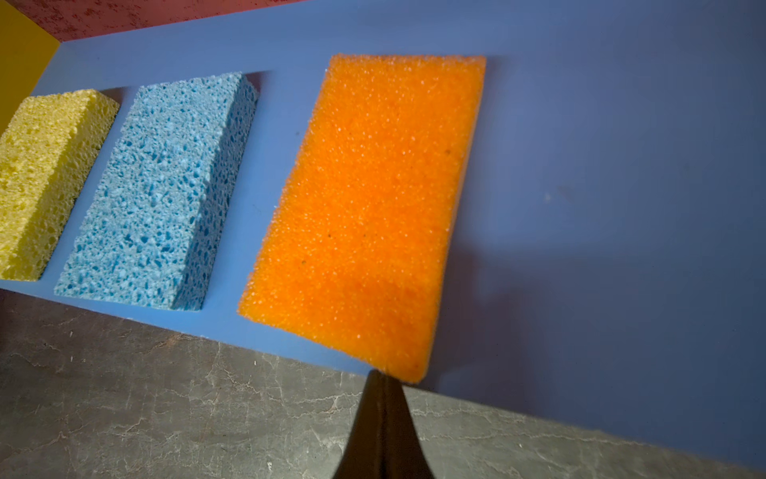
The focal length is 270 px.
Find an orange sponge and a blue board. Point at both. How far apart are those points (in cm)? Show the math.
Orange sponge: pixel (365, 207), depth ≈ 9.6 cm
Blue board: pixel (601, 165), depth ≈ 10.3 cm
Difference across the image ≈ 9.2 cm
Depth difference = 10.3 - 9.6 = 0.7 cm
Distance = sqrt(difference across the image^2 + depth difference^2) = sqrt(9.2^2 + 0.7^2) = 9.2 cm
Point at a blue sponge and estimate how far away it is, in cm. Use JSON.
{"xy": [157, 190], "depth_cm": 13.4}
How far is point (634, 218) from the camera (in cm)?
9.6
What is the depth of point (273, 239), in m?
0.10
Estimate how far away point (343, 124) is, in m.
0.11
